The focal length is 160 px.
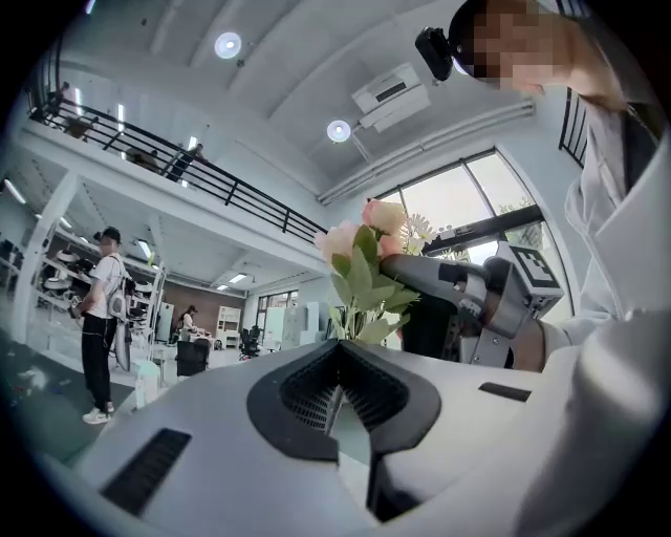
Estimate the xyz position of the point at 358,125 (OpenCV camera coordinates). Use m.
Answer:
(0.493, -3.304, 3.050)

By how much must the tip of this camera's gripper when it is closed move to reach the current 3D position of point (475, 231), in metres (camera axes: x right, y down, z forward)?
(2.560, -0.659, 2.259)

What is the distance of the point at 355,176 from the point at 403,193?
131.2 cm

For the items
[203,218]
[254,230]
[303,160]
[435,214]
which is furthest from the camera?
[303,160]

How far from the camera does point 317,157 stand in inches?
176.42

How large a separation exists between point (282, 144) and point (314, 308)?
4.67 meters

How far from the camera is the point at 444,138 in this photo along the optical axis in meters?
2.64

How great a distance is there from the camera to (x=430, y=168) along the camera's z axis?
323.1 centimetres

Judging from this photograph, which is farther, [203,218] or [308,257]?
[308,257]

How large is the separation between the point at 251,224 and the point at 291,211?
1.36 metres

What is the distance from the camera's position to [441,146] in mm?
2889

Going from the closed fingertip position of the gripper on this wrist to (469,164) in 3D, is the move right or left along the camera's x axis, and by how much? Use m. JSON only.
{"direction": "right", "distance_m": 3.137}

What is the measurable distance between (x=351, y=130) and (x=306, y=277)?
406.7 cm

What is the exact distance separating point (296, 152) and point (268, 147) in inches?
36.22

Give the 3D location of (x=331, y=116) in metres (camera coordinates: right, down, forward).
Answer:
(-0.149, -3.985, 3.379)

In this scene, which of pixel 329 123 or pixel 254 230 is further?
pixel 329 123

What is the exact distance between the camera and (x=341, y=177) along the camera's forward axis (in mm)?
5054

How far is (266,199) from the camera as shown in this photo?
10.832 ft

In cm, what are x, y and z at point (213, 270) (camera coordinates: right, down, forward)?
(-400.3, 20.4, 436.1)

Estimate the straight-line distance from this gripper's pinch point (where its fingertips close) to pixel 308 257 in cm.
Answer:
352.8

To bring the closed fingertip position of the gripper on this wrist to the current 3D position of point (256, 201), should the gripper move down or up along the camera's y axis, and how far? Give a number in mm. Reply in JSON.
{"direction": "up", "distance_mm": 1389}

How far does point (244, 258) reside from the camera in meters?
3.36

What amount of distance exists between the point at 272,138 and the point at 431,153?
13.895 feet

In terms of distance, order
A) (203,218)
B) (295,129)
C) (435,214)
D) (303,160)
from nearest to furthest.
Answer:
1. (203,218)
2. (435,214)
3. (295,129)
4. (303,160)

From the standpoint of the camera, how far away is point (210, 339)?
325.0 centimetres

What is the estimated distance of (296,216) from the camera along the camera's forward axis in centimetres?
390.3

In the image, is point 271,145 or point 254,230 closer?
point 254,230
